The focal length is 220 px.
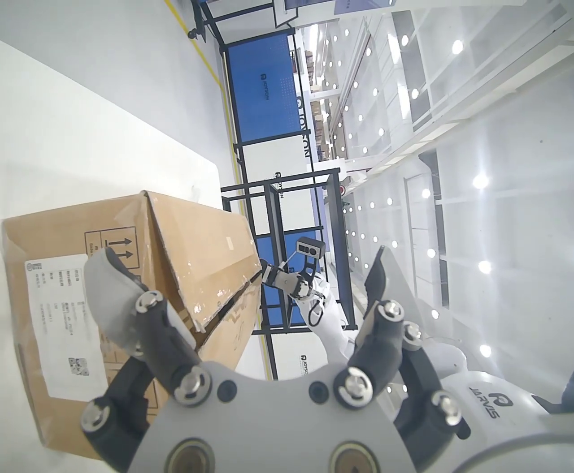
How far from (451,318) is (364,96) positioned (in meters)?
5.282

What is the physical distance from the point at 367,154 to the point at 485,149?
2247 millimetres

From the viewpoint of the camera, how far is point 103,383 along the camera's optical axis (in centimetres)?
14.8

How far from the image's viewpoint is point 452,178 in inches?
161.29

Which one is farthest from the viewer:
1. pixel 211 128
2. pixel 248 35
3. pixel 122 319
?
pixel 248 35

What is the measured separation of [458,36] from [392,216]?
3.595 metres

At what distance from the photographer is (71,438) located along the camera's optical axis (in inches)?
6.00

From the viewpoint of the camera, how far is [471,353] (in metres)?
3.847

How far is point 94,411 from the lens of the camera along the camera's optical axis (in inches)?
2.54

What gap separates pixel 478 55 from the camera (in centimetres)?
289.0

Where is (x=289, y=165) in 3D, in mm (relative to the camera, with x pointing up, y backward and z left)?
(1053, -3033, -221)

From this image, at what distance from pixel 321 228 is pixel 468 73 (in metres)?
3.512

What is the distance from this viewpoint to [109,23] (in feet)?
3.304

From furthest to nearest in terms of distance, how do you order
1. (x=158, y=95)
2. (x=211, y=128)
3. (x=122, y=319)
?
(x=211, y=128) → (x=158, y=95) → (x=122, y=319)

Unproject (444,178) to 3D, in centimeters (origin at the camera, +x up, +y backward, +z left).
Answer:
(127.2, -426.0, -349.5)

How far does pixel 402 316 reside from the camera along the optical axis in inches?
3.09

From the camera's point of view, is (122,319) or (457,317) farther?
(457,317)

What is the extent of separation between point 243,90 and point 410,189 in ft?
14.138

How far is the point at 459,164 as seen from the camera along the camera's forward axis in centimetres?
390.9

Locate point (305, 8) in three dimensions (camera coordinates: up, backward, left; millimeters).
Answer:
(2863, -2450, -381)

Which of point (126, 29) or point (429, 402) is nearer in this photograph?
point (429, 402)

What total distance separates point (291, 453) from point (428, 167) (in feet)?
19.049

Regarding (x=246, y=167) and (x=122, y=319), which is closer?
(x=122, y=319)
